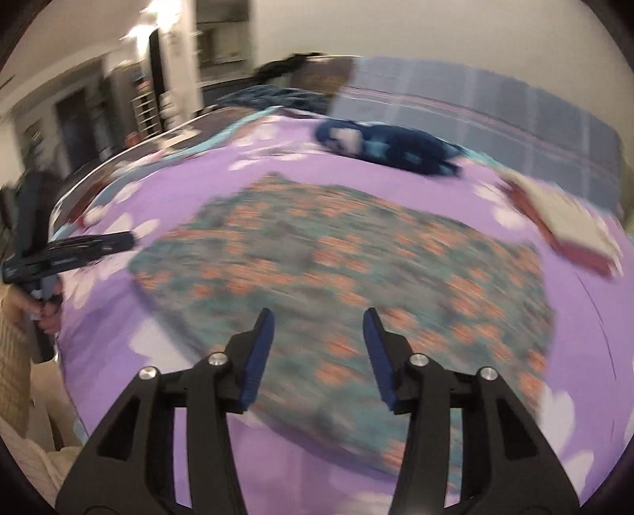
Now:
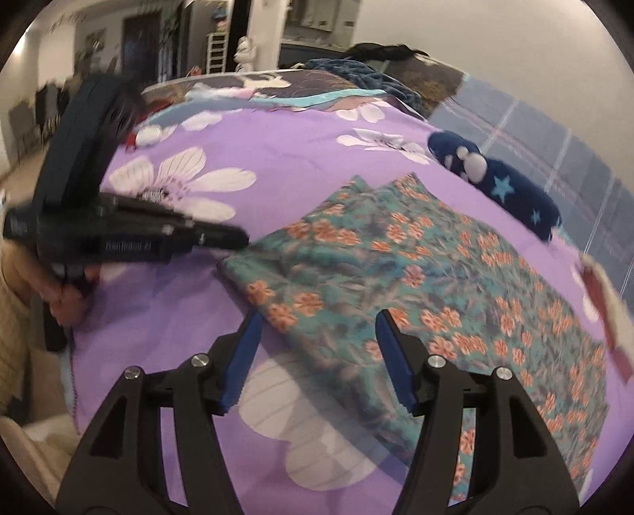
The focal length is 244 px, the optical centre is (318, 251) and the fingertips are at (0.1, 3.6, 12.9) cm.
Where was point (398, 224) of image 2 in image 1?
[236, 214]
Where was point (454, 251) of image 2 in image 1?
[287, 216]
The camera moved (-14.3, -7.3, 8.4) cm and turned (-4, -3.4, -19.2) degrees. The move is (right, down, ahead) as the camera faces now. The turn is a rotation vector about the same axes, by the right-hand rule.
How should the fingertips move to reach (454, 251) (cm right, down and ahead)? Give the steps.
In image 1: (287, 216)
Lens distortion: too large to triangulate
Depth ≈ 21.8 cm
Right of the camera ≈ 13.7 cm
Down from the camera ≈ 0.0 cm
From the fingertips = (right, down, depth) - fingertips = (13.7, 0.0, 21.8) - (0.1, 3.6, 12.9) = (13.6, -3.6, 8.9) cm
Would closing now pinch that exact spot? no
